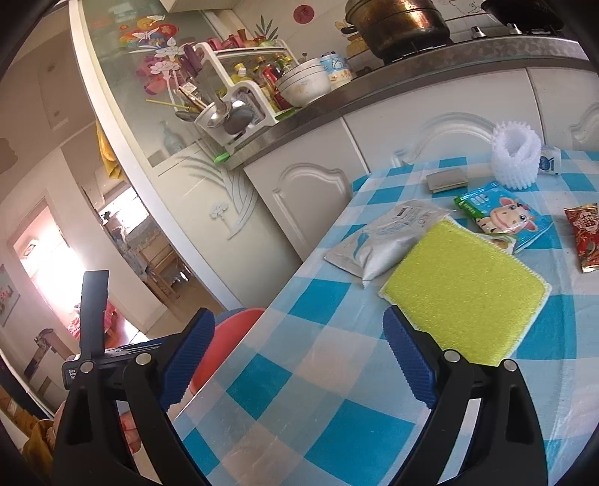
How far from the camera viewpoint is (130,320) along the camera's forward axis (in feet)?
6.465

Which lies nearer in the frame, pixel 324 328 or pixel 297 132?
pixel 324 328

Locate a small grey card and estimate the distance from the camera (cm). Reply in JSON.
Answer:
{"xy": [447, 179], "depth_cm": 28.6}

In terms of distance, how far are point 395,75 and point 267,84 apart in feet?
1.452

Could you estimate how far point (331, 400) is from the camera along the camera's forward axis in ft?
0.468

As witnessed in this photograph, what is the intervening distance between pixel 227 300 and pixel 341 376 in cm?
63.8

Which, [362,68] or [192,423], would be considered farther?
[362,68]

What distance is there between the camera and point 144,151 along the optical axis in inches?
22.17

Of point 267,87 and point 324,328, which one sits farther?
point 267,87

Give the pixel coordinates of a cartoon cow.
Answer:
(502, 218)

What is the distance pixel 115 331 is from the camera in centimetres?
261.3

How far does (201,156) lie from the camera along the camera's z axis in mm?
700

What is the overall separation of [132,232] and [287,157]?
220.3cm

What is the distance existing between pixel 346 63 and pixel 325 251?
1.969 ft

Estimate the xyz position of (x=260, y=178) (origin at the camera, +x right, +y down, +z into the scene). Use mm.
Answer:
(-130, -218, 706)

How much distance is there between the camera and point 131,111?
50.2 cm

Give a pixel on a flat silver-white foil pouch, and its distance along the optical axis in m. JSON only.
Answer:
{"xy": [385, 239], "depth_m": 0.233}

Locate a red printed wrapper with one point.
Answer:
(586,236)

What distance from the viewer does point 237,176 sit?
2.594 ft

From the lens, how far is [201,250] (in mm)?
702

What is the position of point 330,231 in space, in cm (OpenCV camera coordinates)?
(4.6, -2.3, 35.5)
